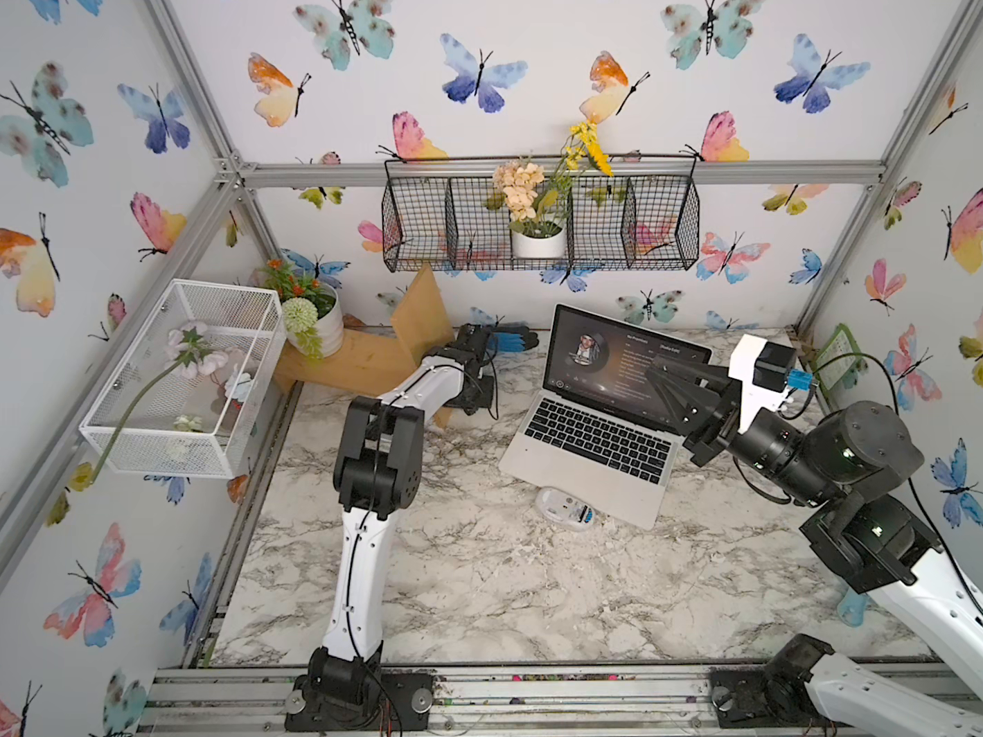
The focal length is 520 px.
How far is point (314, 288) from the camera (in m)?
1.013
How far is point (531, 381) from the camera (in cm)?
114.1
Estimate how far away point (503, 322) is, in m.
1.245
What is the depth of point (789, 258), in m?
1.111
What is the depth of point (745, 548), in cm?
90.2
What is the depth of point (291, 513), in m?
0.948
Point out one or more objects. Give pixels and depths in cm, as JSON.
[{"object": "white pot peach flowers", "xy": [539, 206], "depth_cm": 87.9}, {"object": "white pot green plant", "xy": [312, 316], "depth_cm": 95.6}, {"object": "white wireless mouse", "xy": [557, 504], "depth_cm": 92.2}]
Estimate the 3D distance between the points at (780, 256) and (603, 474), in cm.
60.7
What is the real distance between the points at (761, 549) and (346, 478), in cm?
69.9
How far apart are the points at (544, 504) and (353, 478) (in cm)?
38.3
